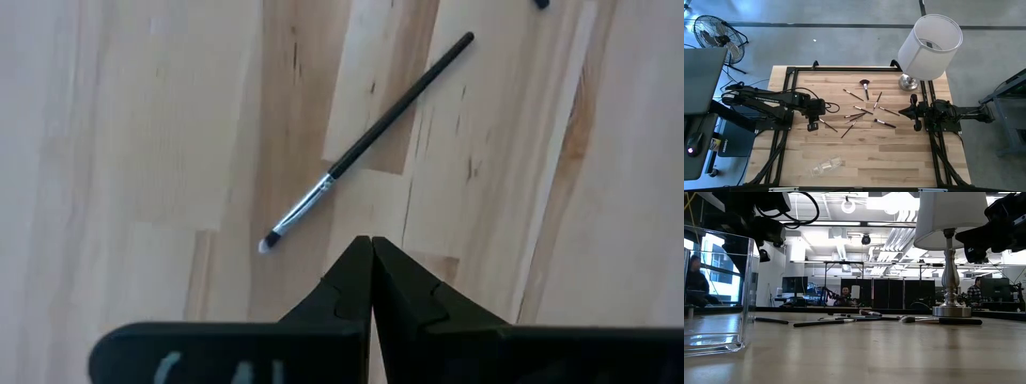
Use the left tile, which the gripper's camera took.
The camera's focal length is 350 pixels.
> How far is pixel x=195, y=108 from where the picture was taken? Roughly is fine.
7 inches
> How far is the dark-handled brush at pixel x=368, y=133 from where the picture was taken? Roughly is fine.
7 inches
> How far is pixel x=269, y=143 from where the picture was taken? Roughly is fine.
7 inches
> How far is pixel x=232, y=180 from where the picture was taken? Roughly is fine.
7 inches
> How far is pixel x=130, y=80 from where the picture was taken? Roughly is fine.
6 inches
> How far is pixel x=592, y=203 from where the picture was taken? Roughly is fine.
8 inches
